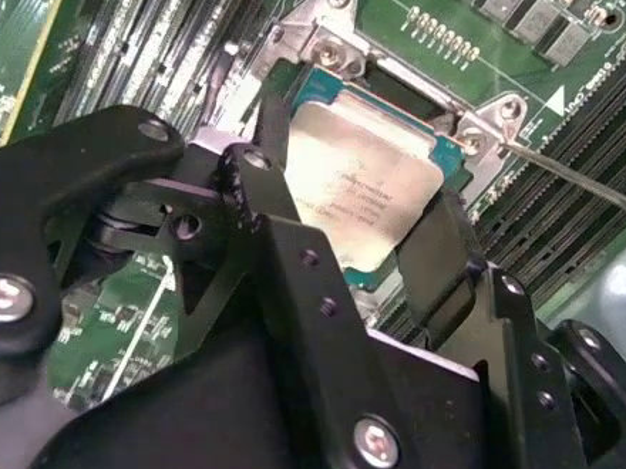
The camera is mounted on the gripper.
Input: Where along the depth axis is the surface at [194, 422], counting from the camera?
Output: 6.3 centimetres.
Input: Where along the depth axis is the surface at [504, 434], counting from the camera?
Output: 7.9 centimetres.
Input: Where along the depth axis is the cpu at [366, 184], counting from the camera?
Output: 14.4 centimetres.
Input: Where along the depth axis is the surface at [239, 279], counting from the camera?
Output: 9.2 centimetres.
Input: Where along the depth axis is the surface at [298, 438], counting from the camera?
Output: 6.5 centimetres.
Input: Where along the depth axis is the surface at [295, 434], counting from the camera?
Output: 6.6 centimetres.
